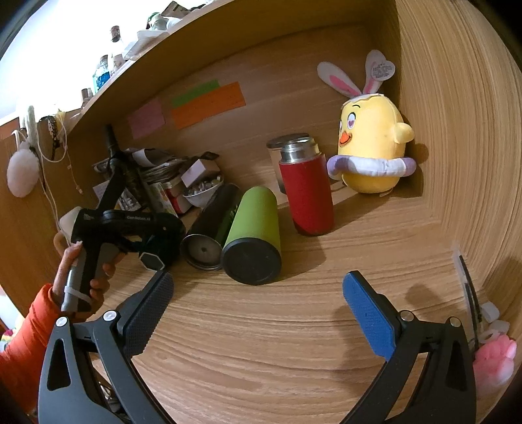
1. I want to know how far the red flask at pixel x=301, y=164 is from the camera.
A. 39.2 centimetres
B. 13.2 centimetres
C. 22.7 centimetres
C
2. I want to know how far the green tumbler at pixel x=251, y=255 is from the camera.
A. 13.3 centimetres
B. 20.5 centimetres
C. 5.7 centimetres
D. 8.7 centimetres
B
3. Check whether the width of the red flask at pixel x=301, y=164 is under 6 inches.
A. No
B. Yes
B
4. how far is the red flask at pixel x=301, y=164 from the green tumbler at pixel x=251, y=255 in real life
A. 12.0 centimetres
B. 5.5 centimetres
A
